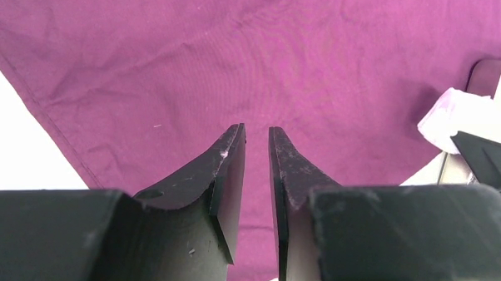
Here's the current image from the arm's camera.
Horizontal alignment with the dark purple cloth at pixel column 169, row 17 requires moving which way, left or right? Left, that's it.
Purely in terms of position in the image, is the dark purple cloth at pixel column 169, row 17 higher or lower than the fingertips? In the image, the dark purple cloth at pixel column 169, row 17 appears higher than the fingertips.
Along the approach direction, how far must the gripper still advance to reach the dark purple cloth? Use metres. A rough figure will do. Looks like 0.15 metres.
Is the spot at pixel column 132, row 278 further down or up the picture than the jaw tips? The spot at pixel column 132, row 278 is further down in the picture.
